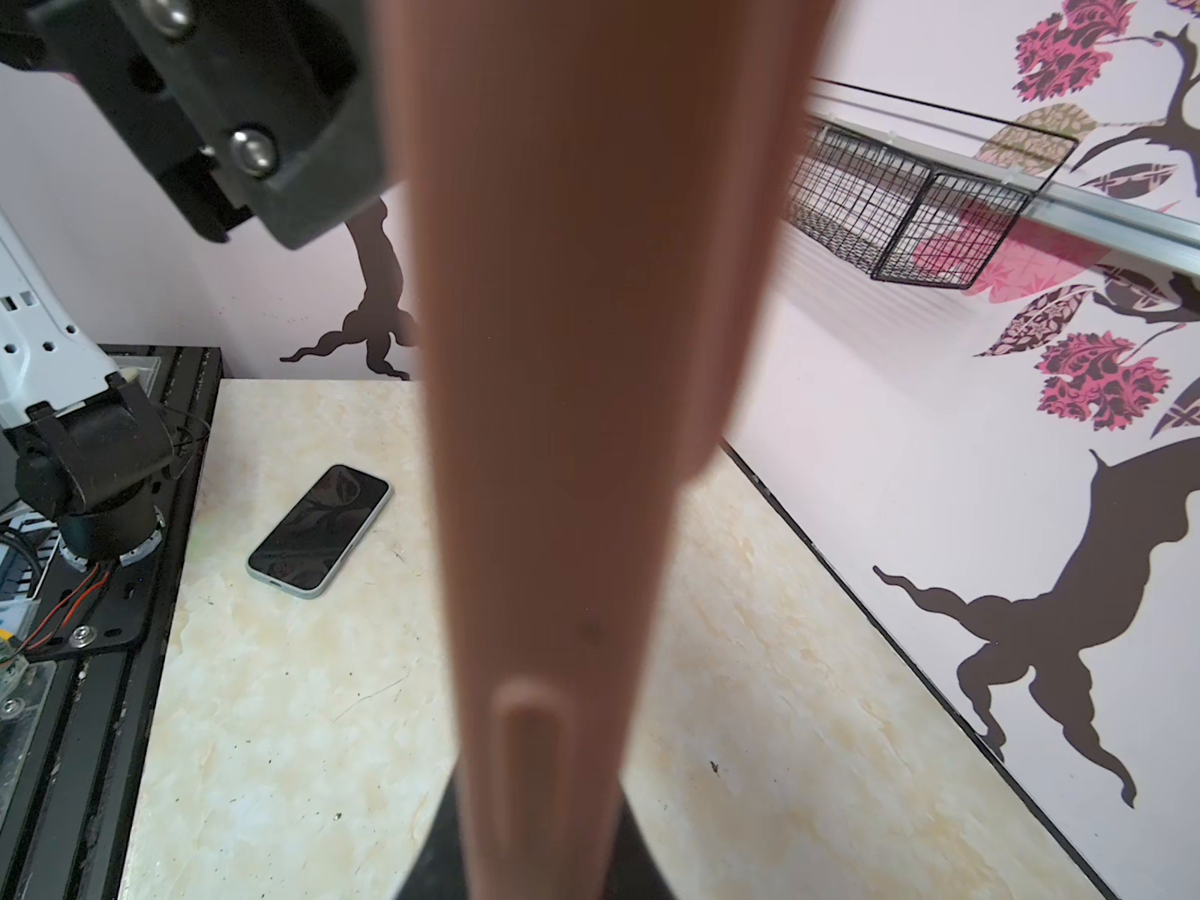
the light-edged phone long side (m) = 0.144
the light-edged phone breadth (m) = 0.074
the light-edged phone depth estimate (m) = 0.465
